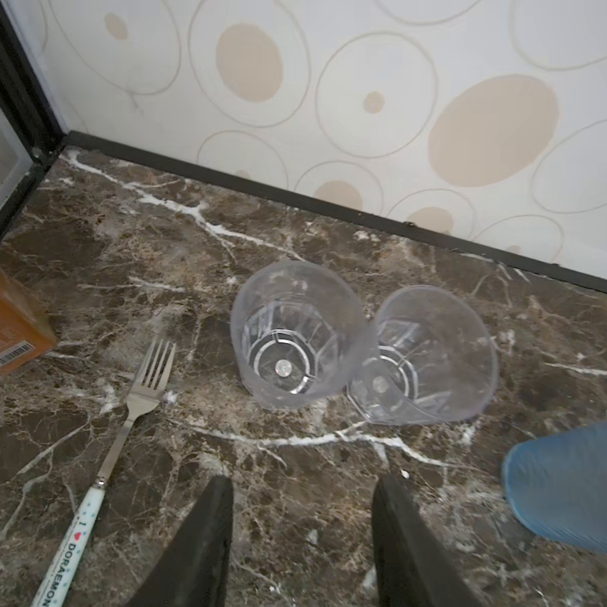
Input: Suppose a robot drags the white handle located at (54,587) a little to the right. Relative to the image, is that away from the centre or toward the centre?
Output: toward the centre
Input: Would a rule saying the gripper must be to the right of the white handle located at (54,587), in the camera's view, be satisfied?
Output: yes
Input: Along the image's horizontal, which way should someone push the frosted tumbler located at (428,321) to move it toward the fork located at (152,376), left or right?
Output: left
Input: Where should a robot be, left or right of the fork located at (152,376), to push it away from the side edge of the picture it's nearest?
Output: left
Input: To open up the sideways distance to the frosted tumbler located at (428,321), should the arm shift left or right as seen by the wrist camera?
Output: left
Input: Reading the picture upward from its lower edge, which comes last, the white handle located at (54,587) or the fork located at (152,376)?
Output: the fork
